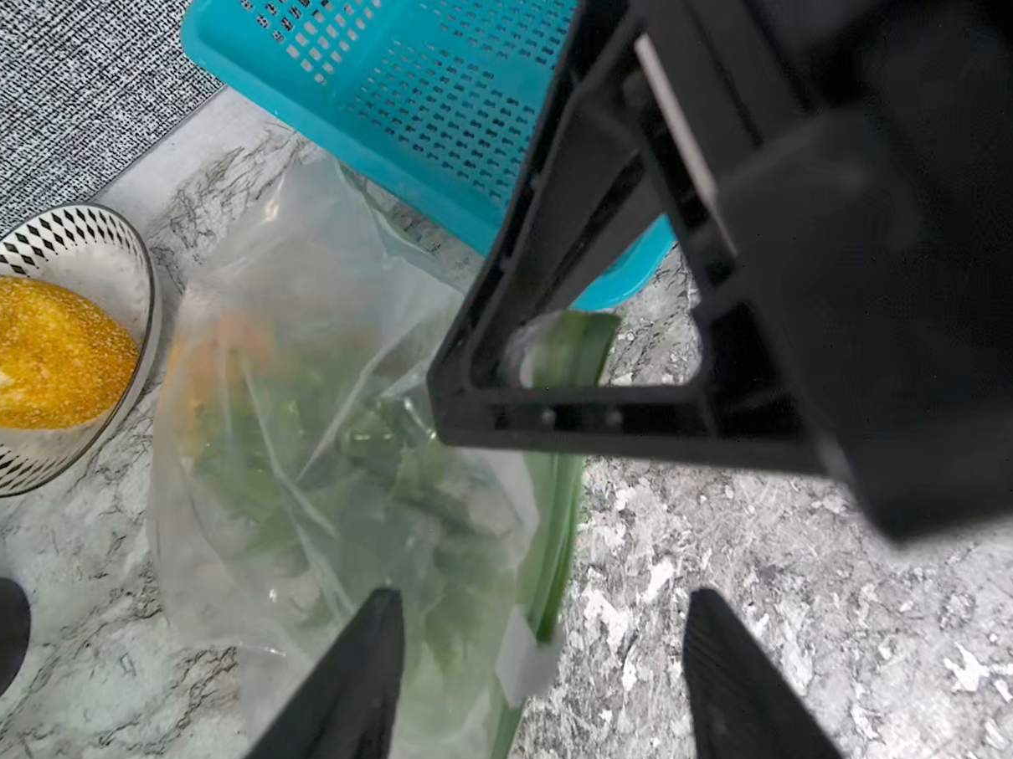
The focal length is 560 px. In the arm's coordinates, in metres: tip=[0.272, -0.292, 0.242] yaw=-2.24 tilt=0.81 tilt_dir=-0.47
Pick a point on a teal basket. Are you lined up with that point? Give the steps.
Teal basket: at (383, 7)
Spot straight below the gripper: (618, 531)
Error right in the image ≈ -0.161 m
Error up in the image ≈ 0.355 m
Image right, in the arm's axes = (cos(yaw), sin(yaw)) = (cos(-2.24), sin(-2.24)) = (-0.620, -0.784)
Image up, in the arm's axes = (-sin(yaw), cos(yaw)) = (0.784, -0.620)
Move = error right × image right + error up × image up = -0.161 × (-0.620, -0.784) + 0.355 × (0.784, -0.620) = (0.378, -0.094) m
Goal = tip + move = (0.272, -0.292) + (0.378, -0.094) = (0.650, -0.386) m
Length of the move = √(0.378² + (-0.094)²) = 0.390 m
Lined up (within 0.02 m)? 0.390 ≥ 0.02, so no
